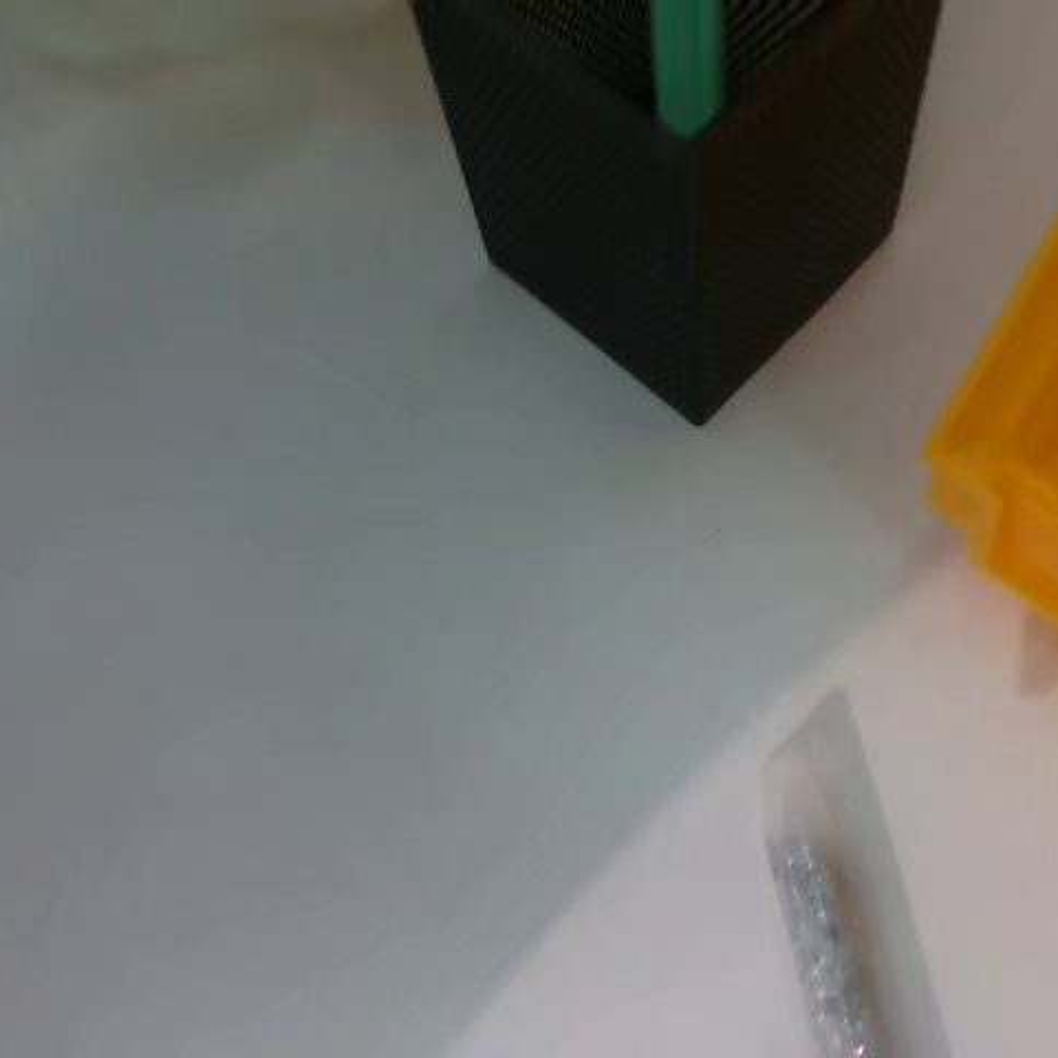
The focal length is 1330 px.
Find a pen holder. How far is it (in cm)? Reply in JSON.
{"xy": [679, 252], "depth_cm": 24.7}
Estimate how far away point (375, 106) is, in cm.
35.1
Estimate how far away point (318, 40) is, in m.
0.360
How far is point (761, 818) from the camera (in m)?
0.277
